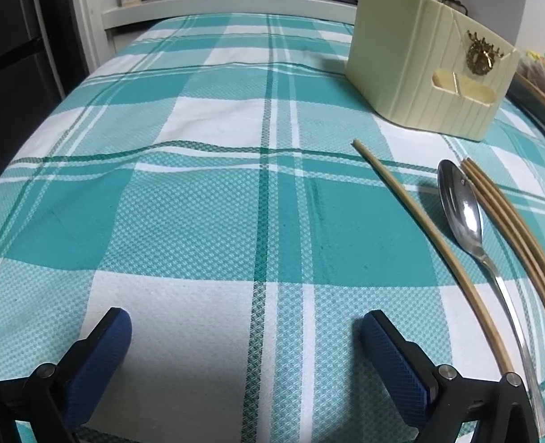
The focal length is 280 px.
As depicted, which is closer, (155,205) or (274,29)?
(155,205)

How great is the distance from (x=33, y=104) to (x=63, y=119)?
632 millimetres

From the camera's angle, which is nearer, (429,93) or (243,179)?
(243,179)

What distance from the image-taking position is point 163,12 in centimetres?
46.7

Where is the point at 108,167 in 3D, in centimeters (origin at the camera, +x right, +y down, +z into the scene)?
(-10.9, -3.8, 15.9)

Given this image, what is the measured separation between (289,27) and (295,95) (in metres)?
0.33

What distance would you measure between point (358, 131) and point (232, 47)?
9.44 inches

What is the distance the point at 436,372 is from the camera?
6.6cm

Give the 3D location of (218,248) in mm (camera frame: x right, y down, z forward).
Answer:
(-25, 13, 129)

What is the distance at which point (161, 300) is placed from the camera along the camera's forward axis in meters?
0.11

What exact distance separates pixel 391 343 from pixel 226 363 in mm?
62

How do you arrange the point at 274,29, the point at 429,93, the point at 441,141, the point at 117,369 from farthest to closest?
the point at 274,29 > the point at 441,141 > the point at 429,93 > the point at 117,369

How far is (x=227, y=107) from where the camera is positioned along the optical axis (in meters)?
0.21

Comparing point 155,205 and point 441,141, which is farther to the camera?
point 441,141

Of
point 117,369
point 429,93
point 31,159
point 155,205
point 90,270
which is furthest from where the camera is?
point 429,93

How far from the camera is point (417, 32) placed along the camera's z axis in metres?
0.16

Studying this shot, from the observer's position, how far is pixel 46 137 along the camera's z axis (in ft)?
0.60

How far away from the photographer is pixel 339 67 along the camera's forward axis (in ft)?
0.99

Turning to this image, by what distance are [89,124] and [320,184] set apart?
201mm

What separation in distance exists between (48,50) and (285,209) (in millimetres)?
753

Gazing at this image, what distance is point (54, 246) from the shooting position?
4.63 inches

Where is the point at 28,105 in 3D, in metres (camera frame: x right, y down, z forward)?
(-0.704, -0.361, 0.519)

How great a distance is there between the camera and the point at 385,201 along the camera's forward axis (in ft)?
0.53
